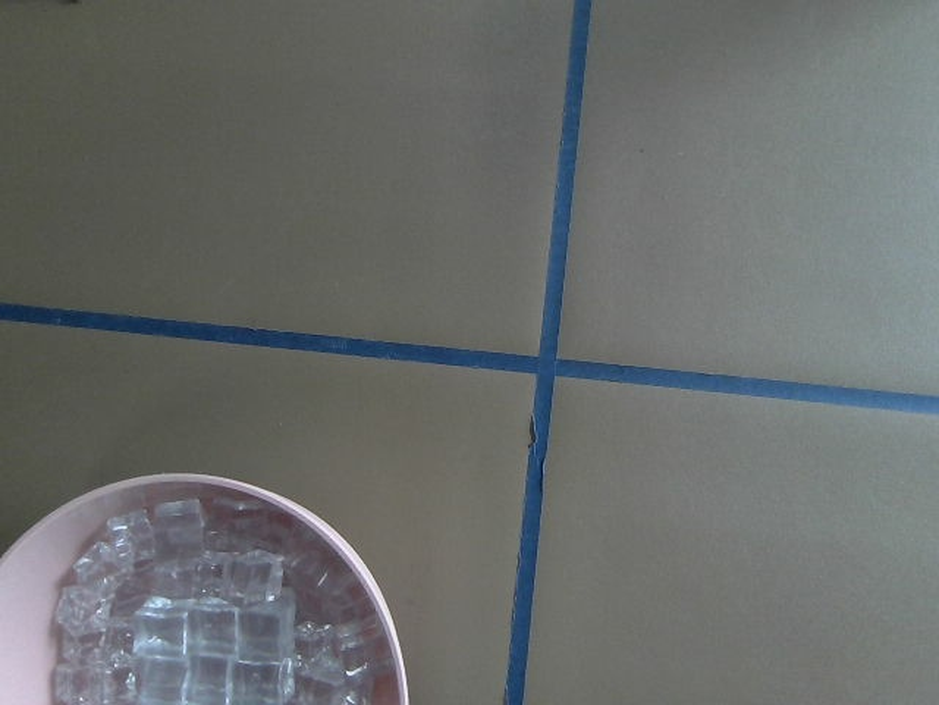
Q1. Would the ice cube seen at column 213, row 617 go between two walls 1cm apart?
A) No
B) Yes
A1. A

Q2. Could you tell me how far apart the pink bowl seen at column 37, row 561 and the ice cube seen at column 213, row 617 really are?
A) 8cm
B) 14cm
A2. A

